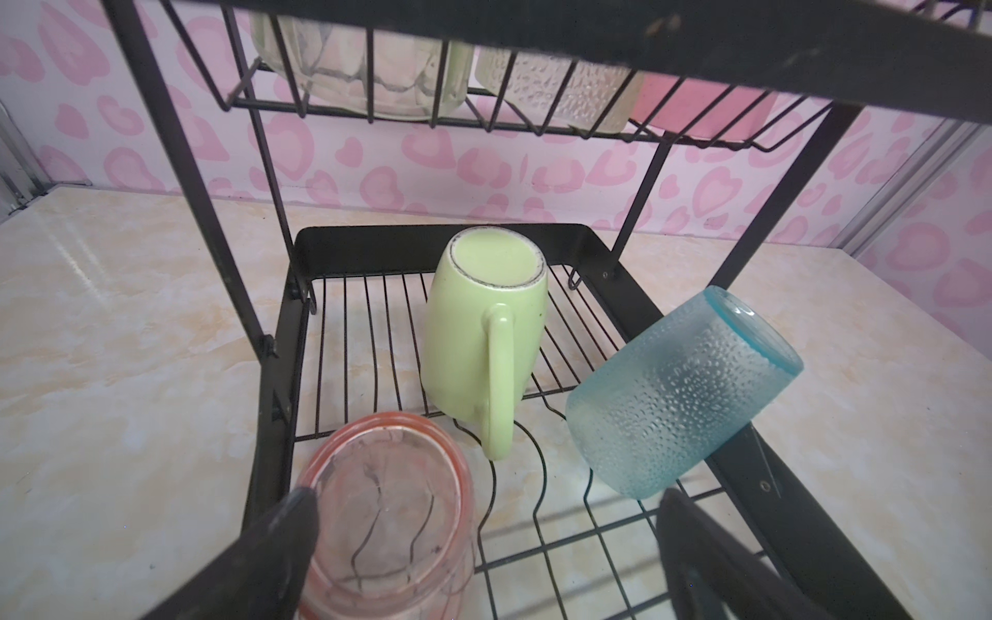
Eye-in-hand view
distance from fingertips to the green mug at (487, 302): 10.2 centimetres
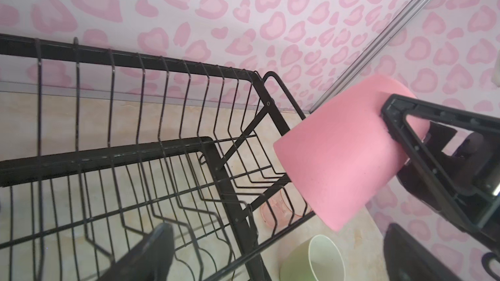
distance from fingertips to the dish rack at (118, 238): 34.7 centimetres
